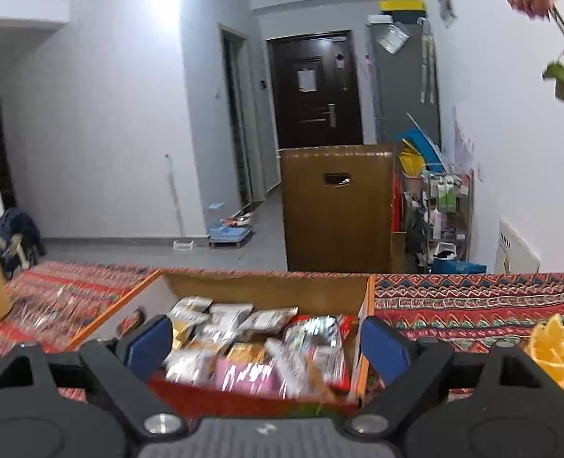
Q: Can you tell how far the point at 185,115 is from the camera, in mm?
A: 2689mm, roughly.
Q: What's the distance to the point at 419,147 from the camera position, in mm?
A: Roughly 2409mm.
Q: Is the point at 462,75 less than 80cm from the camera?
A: no
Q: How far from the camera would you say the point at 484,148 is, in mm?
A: Depth: 1475mm.
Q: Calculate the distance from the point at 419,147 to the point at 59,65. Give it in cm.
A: I get 348.8cm.
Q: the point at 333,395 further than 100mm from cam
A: yes
